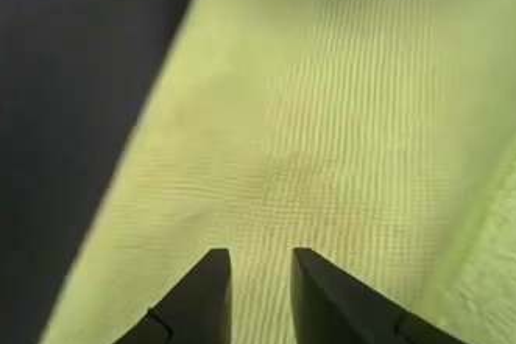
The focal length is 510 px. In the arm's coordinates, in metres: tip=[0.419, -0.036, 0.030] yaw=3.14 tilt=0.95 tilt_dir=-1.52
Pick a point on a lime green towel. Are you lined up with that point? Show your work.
Lime green towel: pixel (387, 122)
Where the gripper would land if it went straight down: (264, 320)
Gap right in the picture ≈ 0.044 m
Gap up in the picture ≈ 0.066 m
Picture right, in the arm's axes = (cos(yaw), sin(yaw)) = (cos(3.14), sin(3.14)) = (-1.000, 0.002)
Picture up, in the arm's axes = (-sin(yaw), cos(yaw)) = (-0.002, -1.000)
Move = gap right × picture right + gap up × picture up = 0.044 × (-1.000, 0.002) + 0.066 × (-0.002, -1.000) = (-0.044, -0.066) m
Goal = tip + move = (0.419, -0.036) + (-0.044, -0.066) = (0.375, -0.102) m
Length of the move = √((-0.044)² + (-0.066)²) = 0.079 m
Lined up (within 0.02 m)? 0.079 ≥ 0.02, so no
